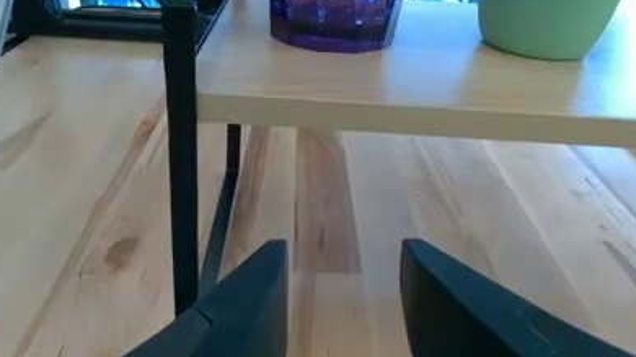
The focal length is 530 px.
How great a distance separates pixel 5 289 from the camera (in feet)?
0.982

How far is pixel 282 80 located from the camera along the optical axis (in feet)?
0.677

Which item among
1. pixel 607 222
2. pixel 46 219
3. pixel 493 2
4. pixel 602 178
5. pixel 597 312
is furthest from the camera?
pixel 602 178

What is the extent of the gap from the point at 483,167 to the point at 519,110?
0.919 ft

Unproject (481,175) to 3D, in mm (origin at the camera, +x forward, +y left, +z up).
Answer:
(459, -141, 3)

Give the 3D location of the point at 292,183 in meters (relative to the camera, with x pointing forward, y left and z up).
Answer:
(0.426, 0.021, -0.004)

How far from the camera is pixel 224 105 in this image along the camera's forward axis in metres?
0.191

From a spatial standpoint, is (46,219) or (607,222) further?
(607,222)

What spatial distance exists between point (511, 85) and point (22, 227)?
0.316 m

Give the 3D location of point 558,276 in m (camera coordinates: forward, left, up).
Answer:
(0.351, -0.157, -0.064)

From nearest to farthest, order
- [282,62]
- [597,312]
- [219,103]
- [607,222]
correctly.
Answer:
[219,103] < [282,62] < [597,312] < [607,222]

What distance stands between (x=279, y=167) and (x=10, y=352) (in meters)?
0.241

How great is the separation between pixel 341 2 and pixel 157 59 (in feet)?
1.606

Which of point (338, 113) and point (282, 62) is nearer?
point (338, 113)

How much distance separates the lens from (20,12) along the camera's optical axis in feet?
2.263

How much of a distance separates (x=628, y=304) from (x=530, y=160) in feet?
0.601

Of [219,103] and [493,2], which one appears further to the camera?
[493,2]

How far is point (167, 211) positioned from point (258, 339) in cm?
32.8

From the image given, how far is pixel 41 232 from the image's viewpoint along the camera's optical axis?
0.346 m

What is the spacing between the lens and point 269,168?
1.446ft

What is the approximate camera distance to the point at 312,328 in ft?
0.966

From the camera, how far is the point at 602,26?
0.252 m

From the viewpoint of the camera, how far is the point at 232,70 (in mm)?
211
